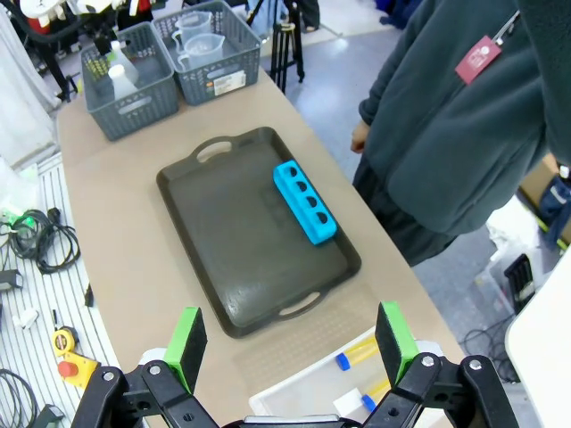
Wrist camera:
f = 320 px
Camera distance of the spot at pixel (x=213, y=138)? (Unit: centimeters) I'd estimate 68.5 cm.
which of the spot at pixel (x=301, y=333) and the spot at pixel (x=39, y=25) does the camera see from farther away It's the spot at pixel (x=39, y=25).
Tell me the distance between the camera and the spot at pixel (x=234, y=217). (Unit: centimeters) Roughly 65.1 cm from the viewpoint.
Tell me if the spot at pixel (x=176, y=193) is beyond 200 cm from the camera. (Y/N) N.
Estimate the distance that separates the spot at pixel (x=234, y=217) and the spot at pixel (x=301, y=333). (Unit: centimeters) 26.4 cm
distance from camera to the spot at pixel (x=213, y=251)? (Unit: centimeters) I'd say 61.8 cm.
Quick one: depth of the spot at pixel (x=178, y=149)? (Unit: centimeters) Maybe 71.9 cm.
